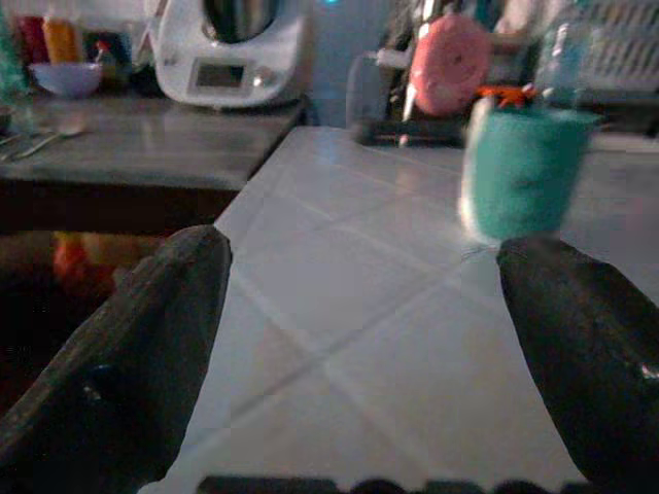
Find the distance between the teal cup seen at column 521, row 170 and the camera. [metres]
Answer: 0.277
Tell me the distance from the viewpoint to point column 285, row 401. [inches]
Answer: 6.5
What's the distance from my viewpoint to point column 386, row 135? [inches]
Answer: 24.9
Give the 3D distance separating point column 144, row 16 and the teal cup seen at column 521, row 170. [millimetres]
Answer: 1137
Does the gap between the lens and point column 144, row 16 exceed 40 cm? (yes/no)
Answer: Yes.
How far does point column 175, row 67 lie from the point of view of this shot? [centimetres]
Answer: 84.4
